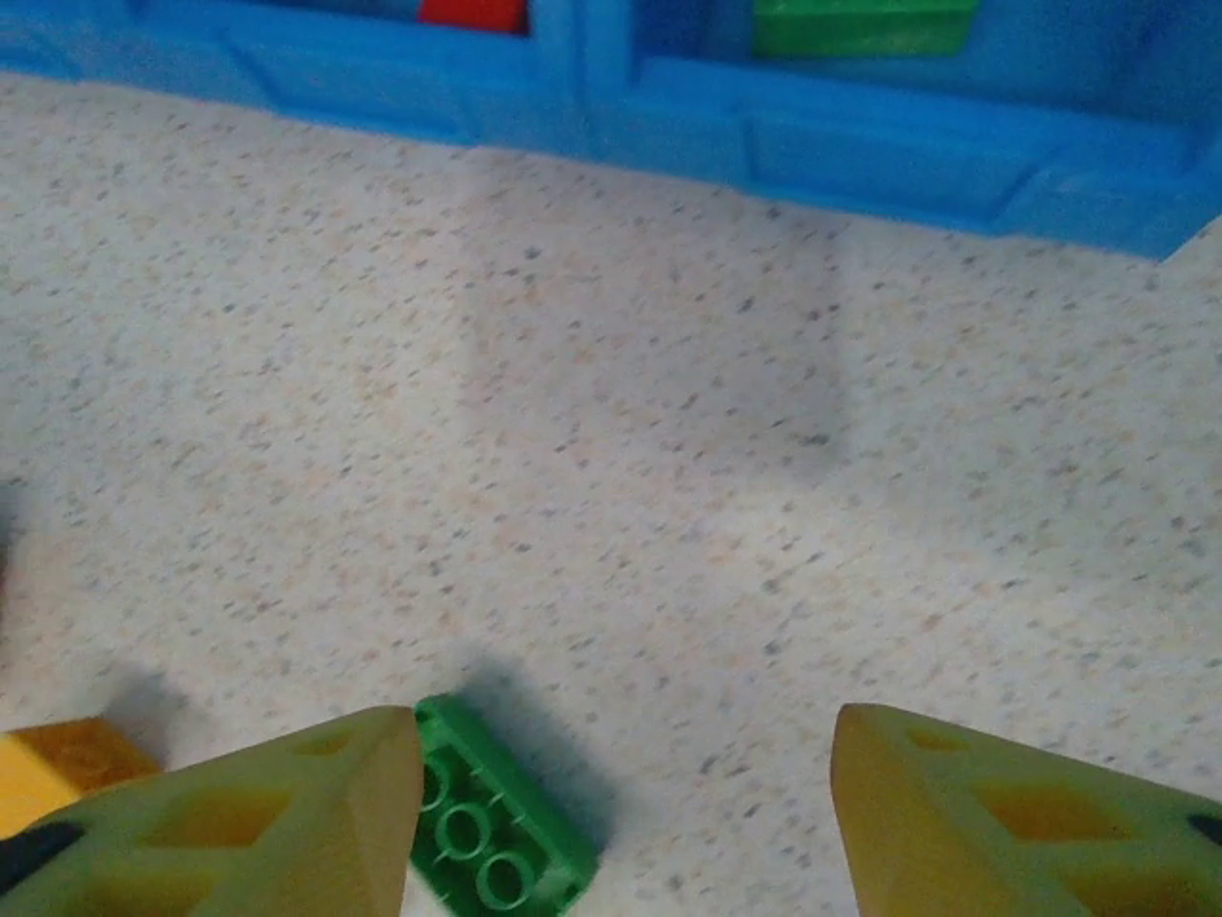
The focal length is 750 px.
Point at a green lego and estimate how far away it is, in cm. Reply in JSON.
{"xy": [499, 851], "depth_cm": 19.2}
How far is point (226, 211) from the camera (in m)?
0.268
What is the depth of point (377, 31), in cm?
20.4
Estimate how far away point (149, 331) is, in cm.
26.3
